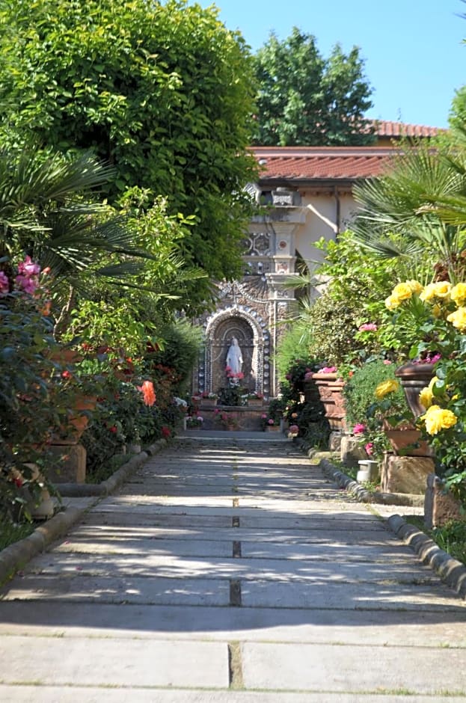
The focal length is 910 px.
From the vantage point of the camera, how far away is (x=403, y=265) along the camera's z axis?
9680 mm

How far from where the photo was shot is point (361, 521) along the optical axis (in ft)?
22.6

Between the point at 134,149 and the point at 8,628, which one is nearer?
the point at 8,628

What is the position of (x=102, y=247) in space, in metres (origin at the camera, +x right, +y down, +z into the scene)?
(-0.99, -0.79, 6.94)

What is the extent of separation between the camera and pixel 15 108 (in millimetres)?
11570

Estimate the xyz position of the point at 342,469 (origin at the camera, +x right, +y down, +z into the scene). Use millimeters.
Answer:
(1232, 1320, 10242)

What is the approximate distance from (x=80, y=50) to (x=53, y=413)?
795cm

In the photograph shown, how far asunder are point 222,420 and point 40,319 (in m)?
19.1

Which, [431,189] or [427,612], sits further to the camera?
[431,189]

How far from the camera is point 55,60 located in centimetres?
1144

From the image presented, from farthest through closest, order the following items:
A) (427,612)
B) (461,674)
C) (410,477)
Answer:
(410,477) → (427,612) → (461,674)

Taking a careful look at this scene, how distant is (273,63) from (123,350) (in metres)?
26.8

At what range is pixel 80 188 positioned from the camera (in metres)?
6.68

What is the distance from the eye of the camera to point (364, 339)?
35.4 feet

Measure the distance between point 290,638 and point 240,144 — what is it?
10.0m

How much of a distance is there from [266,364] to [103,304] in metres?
16.6

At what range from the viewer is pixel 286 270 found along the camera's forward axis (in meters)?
25.3

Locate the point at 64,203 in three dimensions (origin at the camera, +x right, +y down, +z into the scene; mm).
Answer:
(-1307, -1153, 7098)

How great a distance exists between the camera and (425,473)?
26.5 ft

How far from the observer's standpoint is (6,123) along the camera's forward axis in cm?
1123

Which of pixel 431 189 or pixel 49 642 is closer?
pixel 49 642

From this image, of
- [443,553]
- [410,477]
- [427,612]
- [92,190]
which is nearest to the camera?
[427,612]

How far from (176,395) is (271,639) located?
14064 mm
